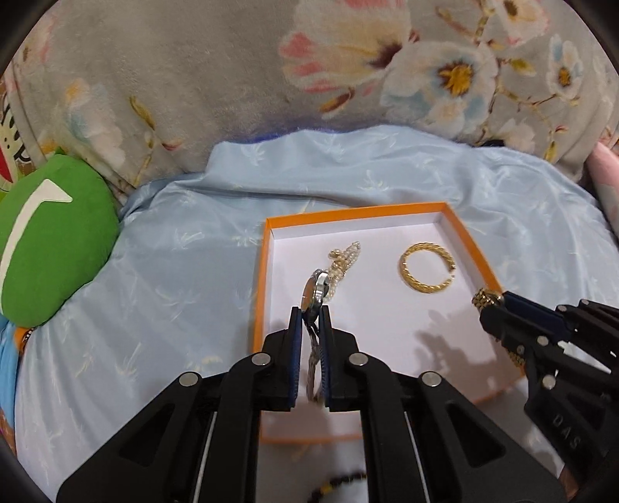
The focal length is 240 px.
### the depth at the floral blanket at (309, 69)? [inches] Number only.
10

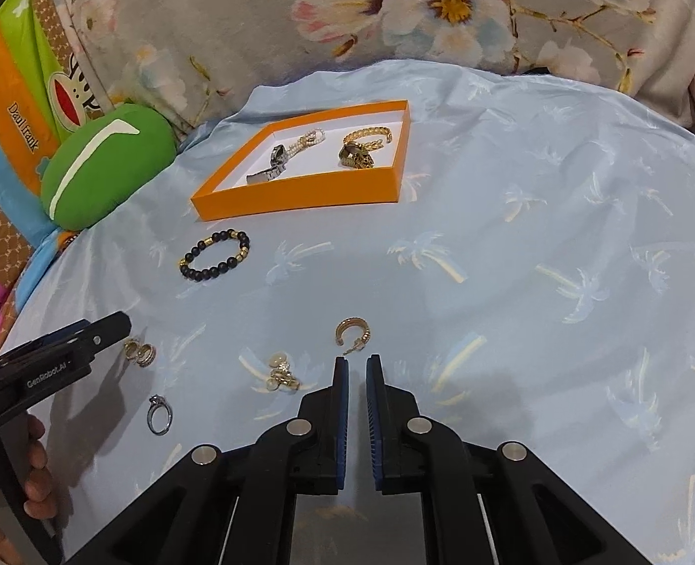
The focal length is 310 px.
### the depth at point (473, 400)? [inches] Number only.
5

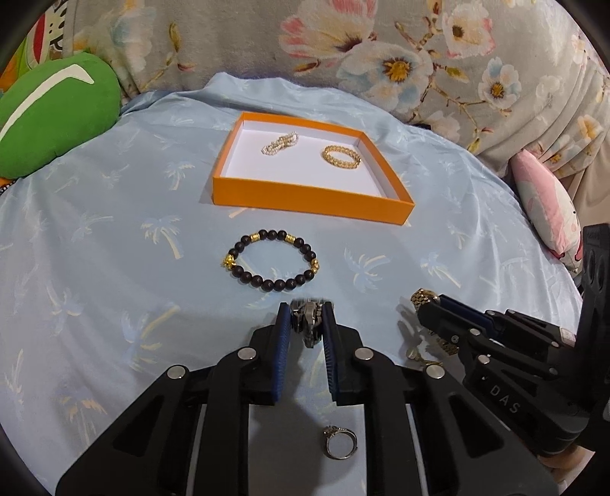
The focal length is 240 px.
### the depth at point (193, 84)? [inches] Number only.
15

